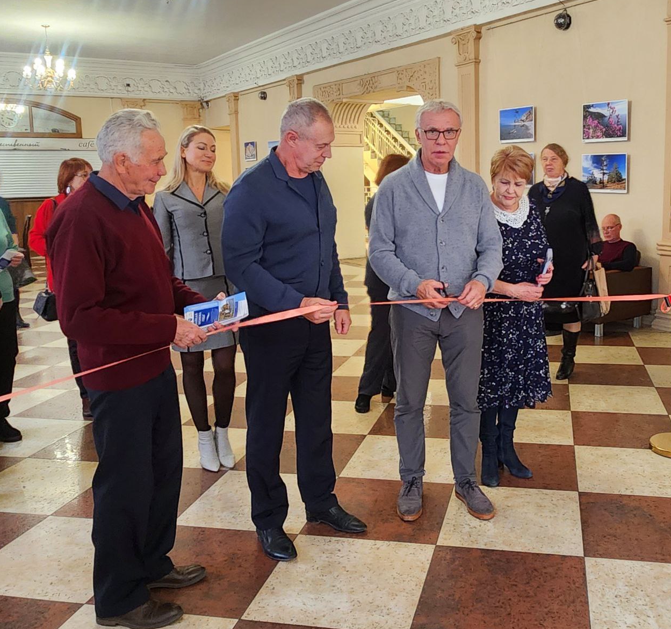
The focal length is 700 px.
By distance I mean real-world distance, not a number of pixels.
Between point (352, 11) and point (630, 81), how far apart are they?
5.26 m

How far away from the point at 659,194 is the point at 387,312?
146 inches

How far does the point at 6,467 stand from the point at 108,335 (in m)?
2.24

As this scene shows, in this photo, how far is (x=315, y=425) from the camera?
2801 millimetres

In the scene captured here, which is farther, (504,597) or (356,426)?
(356,426)

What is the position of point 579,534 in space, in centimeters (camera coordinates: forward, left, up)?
(275, -96, -87)

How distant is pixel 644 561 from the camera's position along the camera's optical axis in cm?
253

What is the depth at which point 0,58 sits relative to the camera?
46.1ft

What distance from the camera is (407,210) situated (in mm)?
2804

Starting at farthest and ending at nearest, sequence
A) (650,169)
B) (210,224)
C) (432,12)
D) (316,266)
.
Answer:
(432,12)
(650,169)
(210,224)
(316,266)

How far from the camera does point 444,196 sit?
282 cm

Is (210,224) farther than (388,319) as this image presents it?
No

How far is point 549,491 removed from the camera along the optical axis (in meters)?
3.16

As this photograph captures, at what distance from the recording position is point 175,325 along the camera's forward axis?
2.12m

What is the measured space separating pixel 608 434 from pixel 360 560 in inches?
75.0

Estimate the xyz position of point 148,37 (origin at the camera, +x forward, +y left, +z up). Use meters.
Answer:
(12.62, 3.39, 5.02)

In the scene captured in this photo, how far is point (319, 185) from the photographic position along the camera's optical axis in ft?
8.83

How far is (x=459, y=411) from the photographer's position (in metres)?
2.95

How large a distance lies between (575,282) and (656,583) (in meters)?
2.92

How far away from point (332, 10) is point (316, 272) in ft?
31.0

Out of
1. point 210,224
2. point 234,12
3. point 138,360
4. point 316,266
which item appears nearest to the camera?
point 138,360

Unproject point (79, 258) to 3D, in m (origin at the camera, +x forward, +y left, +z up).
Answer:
(1.94, 0.72, 0.16)

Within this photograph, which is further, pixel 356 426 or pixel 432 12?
pixel 432 12
